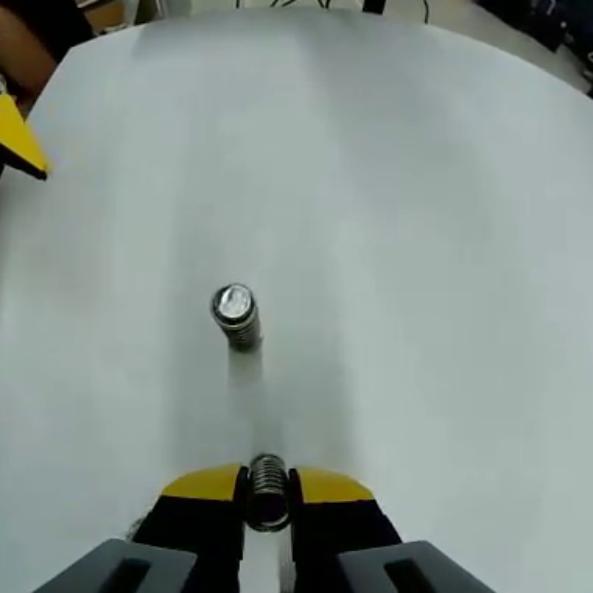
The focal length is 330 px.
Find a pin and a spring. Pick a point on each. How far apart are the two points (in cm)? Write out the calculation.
Pin: at (235, 316), depth: about 10.6 cm
Spring: at (265, 494), depth: about 10.1 cm
Offset across the image: about 6.0 cm
Depth offset = 10.6 - 10.1 = 0.5 cm
Total distance = sqrt(offset across the image^2 + depth offset^2) = sqrt(6.0^2 + 0.5^2) = 6.0 cm
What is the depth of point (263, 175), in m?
0.19
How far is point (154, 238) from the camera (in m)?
0.18
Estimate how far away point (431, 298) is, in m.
0.17
